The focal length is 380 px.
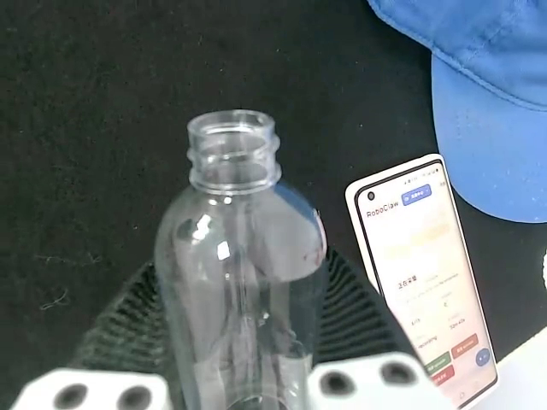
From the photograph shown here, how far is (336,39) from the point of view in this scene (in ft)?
0.715

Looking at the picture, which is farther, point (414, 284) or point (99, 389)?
point (414, 284)

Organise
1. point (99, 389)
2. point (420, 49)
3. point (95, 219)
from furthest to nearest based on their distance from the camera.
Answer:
point (420, 49)
point (95, 219)
point (99, 389)

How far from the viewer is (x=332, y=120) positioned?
216 mm

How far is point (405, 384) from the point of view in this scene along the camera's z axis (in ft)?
0.255

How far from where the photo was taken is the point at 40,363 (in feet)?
0.535

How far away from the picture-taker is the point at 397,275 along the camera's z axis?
0.227 m

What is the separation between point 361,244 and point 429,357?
84mm

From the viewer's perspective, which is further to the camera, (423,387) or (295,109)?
(295,109)

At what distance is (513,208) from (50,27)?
287 millimetres

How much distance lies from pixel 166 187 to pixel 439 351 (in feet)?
0.622

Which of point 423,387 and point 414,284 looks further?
point 414,284

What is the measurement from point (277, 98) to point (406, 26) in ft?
0.299

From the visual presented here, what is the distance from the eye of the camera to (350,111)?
0.723 ft

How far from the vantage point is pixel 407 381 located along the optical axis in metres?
0.079

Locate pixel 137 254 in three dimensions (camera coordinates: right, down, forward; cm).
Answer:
(-6.6, 2.3, 17.9)

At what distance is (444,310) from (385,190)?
0.085m

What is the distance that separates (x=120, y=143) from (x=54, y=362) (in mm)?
99

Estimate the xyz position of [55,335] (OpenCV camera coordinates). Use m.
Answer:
(-0.096, 0.056, 0.165)

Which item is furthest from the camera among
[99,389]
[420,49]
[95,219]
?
[420,49]

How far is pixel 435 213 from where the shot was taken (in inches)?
9.43

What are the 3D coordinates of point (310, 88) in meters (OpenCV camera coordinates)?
(0.017, -0.064, 0.212)

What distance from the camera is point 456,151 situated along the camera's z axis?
0.809 ft
